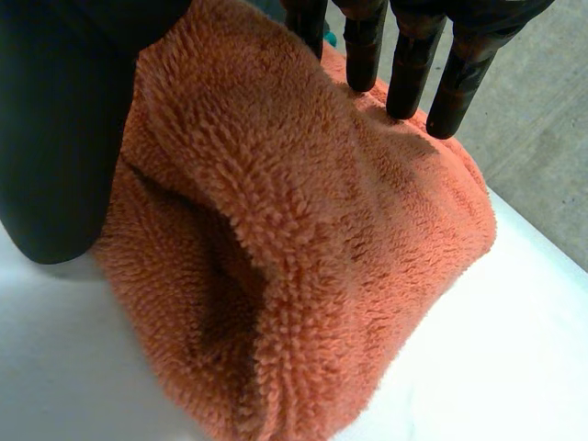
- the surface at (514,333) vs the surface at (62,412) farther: the surface at (514,333)
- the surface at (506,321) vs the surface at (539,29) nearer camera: the surface at (506,321)
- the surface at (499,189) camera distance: 62 cm
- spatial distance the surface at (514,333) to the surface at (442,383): 10 cm
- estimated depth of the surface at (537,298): 29 cm
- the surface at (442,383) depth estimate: 15 cm
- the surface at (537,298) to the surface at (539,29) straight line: 50 cm
